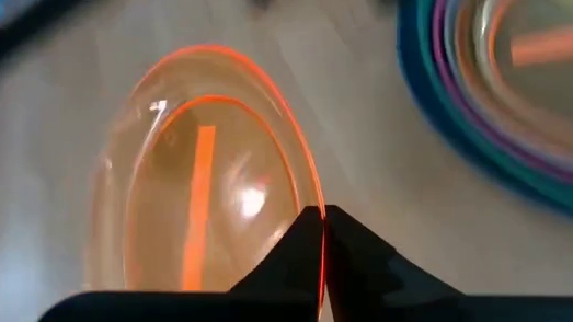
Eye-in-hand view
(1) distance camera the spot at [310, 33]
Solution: About 0.274 meters from the camera.
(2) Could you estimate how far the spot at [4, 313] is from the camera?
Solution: Maybe 0.294 meters.
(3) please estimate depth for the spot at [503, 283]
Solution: Depth: 0.180 meters.
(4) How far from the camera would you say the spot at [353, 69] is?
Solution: It's roughly 0.249 meters from the lens.
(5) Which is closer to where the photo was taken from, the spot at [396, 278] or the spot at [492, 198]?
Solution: I'd say the spot at [396, 278].
